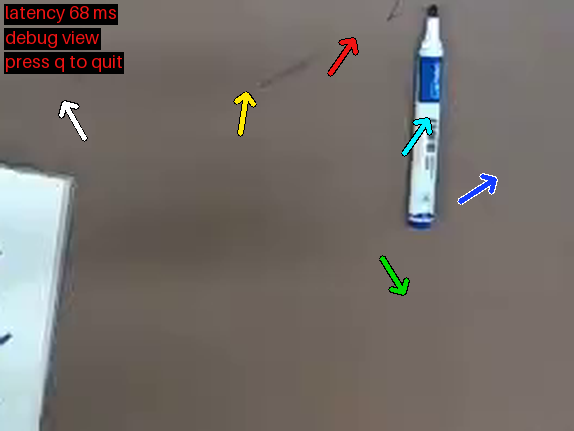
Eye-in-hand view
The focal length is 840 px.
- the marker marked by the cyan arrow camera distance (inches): 20
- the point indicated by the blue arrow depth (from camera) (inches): 21
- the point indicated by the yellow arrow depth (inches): 20
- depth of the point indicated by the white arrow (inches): 21
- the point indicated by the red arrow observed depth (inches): 20
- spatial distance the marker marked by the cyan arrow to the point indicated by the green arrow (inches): 5
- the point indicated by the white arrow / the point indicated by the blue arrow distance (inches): 11
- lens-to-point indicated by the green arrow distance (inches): 22
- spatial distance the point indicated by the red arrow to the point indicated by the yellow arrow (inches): 3
